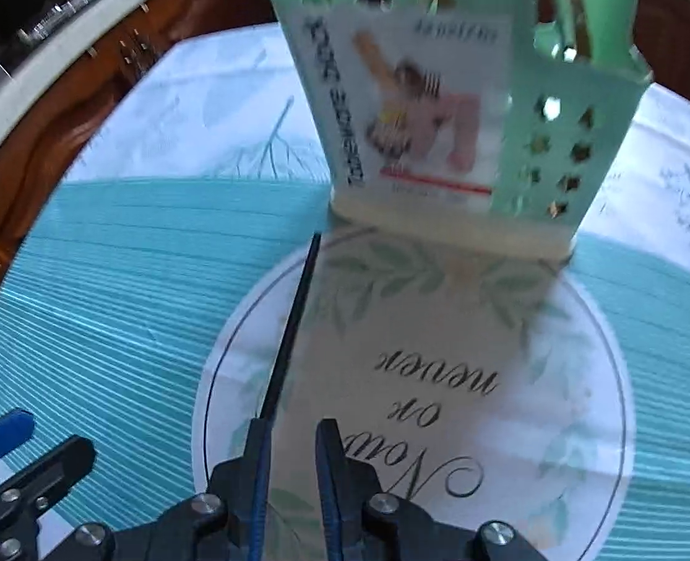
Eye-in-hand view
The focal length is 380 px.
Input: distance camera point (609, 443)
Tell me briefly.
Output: About 126 millimeters from the camera.
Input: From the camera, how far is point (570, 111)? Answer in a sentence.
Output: Its depth is about 107 millimeters.
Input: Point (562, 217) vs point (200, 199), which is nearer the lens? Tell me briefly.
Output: Closer: point (562, 217)
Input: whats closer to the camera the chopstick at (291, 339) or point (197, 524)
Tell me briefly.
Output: Point (197, 524), it seems.
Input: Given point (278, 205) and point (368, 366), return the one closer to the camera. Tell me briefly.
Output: Point (368, 366), it seems.
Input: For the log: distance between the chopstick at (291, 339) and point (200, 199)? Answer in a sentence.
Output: The distance is about 115 millimeters.
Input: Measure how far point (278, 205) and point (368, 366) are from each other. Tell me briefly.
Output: Around 105 millimeters.
